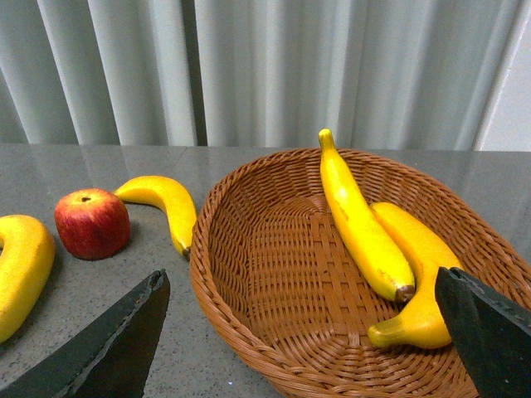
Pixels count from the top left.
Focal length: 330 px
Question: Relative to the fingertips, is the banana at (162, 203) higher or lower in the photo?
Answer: higher

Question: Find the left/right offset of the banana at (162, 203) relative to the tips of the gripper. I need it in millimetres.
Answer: left: 135 millimetres

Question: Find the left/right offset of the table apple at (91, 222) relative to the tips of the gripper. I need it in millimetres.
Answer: left: 180 millimetres

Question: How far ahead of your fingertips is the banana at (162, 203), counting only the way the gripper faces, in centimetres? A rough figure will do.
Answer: 27 centimetres

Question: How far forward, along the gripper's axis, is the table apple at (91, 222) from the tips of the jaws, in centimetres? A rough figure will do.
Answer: 19 centimetres

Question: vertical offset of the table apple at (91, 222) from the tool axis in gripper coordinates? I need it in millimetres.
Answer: down: 109 millimetres

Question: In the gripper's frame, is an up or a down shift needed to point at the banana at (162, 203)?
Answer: down

